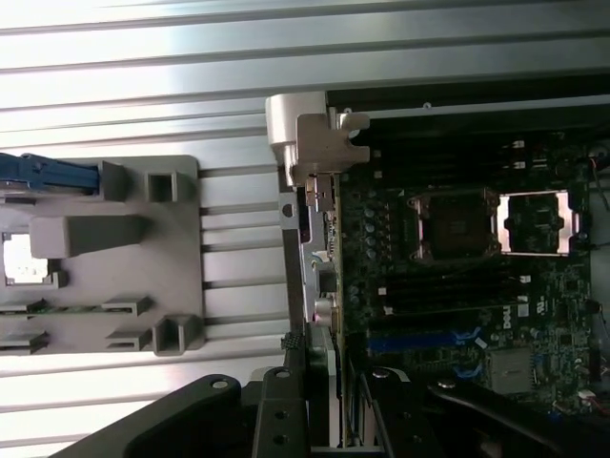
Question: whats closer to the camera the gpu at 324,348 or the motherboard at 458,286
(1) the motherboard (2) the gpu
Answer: 2

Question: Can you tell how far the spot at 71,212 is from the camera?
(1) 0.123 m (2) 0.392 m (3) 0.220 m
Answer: 2

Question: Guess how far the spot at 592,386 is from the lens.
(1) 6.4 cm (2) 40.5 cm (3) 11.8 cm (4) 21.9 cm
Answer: 2

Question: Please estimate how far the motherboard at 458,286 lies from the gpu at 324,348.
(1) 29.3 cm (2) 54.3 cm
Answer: 1

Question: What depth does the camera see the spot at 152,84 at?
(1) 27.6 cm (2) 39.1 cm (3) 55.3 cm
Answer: 2

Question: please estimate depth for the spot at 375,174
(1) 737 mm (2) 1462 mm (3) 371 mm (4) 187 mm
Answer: 3

